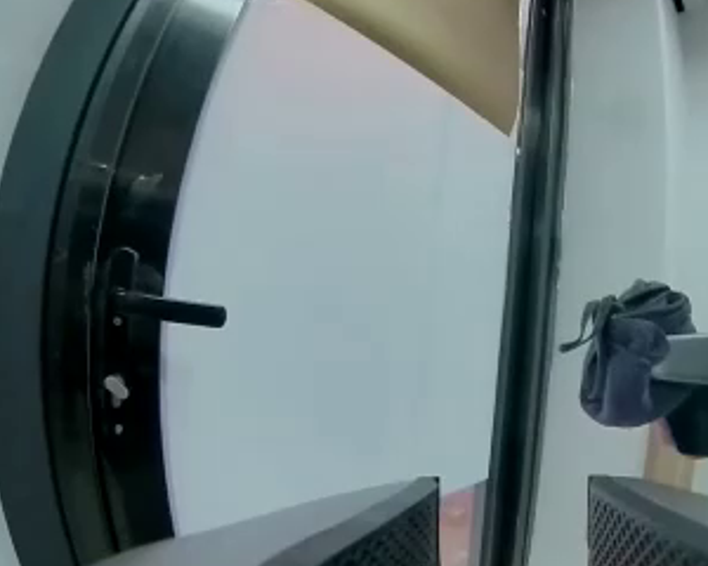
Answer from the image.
Camera-to-point <496, 333> range? Round it.

81 cm

i need the depth for point <355, 390>
Round it.

59 cm

Distance of point <482, 548> from the lens? Round it.

81 cm

Length of the straight line joining point <496, 333> and point <482, 548>? Round it.

64 cm

